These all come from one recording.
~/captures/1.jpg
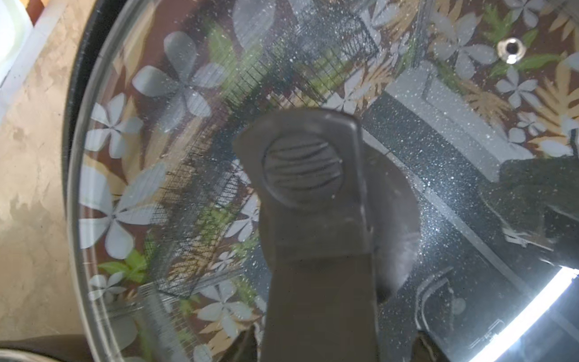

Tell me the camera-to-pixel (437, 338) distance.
179 mm
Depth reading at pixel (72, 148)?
169 mm
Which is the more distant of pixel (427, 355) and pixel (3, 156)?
pixel (3, 156)
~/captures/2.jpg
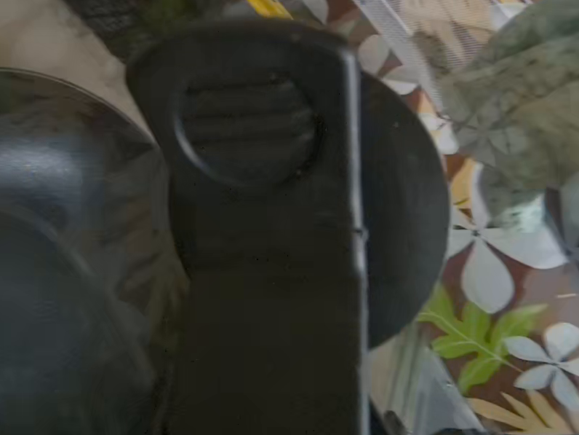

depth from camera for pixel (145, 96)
75 mm
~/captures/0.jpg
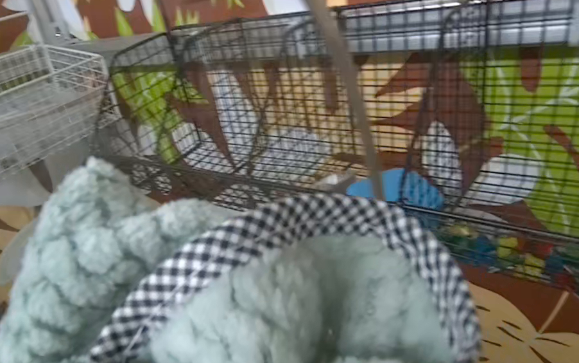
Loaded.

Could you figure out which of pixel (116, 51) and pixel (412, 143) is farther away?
pixel (116, 51)
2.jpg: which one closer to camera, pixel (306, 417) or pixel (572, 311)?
pixel (306, 417)
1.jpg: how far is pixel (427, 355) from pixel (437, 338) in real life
126 mm
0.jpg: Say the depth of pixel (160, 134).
653 mm
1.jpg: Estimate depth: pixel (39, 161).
318 mm
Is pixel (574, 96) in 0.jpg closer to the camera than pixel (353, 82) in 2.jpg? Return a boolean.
false
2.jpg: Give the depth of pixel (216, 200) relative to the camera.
84 mm
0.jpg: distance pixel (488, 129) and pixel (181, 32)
325 mm
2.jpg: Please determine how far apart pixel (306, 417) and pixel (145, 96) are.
50 mm
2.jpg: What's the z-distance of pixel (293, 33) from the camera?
67 mm
